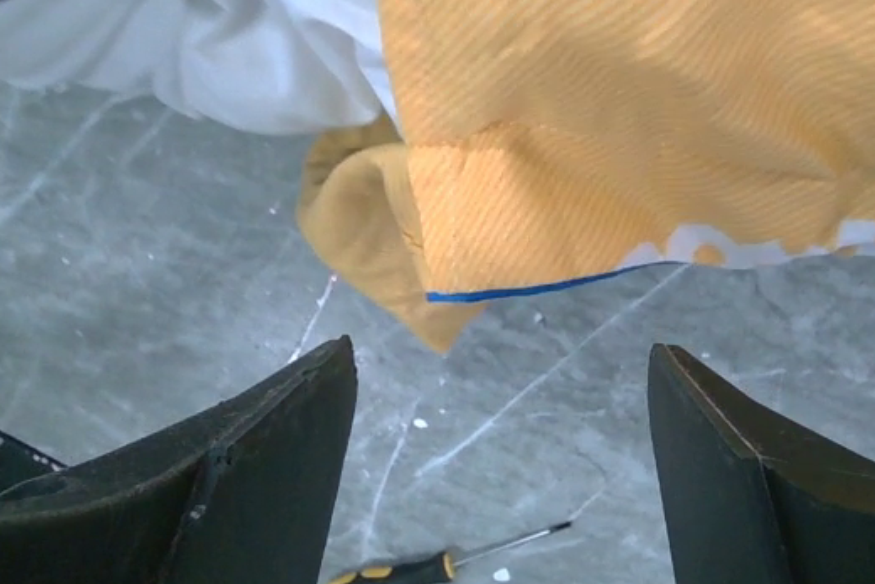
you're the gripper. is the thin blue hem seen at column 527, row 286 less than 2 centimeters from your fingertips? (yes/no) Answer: No
